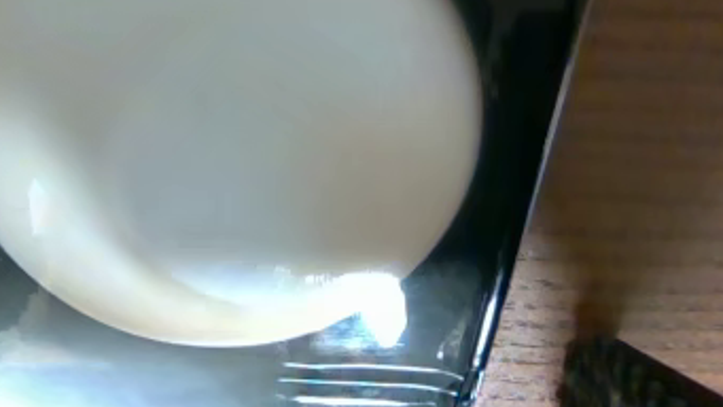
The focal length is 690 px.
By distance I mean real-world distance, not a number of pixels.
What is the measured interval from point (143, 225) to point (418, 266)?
0.106 feet

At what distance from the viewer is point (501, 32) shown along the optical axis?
72mm

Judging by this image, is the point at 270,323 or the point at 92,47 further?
the point at 270,323

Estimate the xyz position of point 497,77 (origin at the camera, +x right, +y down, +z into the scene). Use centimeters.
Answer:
(1.4, -1.3, 7.4)

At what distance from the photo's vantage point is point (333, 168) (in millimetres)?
73

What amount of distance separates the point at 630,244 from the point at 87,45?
70mm

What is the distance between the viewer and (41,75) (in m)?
0.063

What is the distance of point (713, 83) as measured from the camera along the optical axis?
83 mm

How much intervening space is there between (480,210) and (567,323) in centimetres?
2.6

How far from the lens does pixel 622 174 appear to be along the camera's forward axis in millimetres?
88

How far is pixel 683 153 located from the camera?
8.7 centimetres

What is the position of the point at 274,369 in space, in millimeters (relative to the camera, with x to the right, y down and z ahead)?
(-11, 21, 89)

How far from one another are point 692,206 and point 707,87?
1.6 cm

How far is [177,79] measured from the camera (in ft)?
0.215

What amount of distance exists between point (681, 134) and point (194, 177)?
2.22 inches

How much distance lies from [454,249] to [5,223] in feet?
0.168

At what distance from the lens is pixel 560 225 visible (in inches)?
3.56

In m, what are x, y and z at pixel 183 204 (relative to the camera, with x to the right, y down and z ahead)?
(-0.019, 0.000, 0.073)

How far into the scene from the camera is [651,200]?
0.090m

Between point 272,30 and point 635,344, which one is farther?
point 635,344
